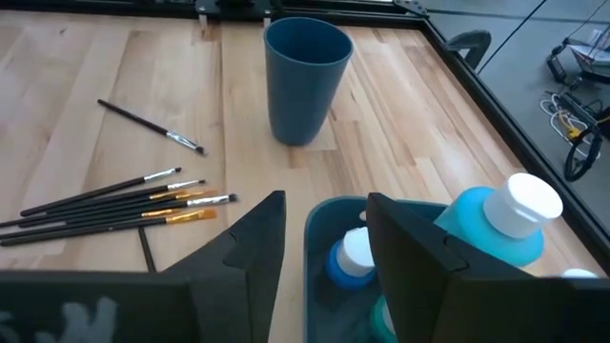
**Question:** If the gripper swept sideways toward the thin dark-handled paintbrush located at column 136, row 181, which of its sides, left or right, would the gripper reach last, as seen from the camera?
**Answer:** Left

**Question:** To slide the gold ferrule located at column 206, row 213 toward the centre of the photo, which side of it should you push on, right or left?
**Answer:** Left

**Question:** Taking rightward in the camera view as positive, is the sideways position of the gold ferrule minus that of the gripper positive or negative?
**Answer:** Negative

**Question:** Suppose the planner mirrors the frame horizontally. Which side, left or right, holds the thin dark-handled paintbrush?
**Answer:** Right

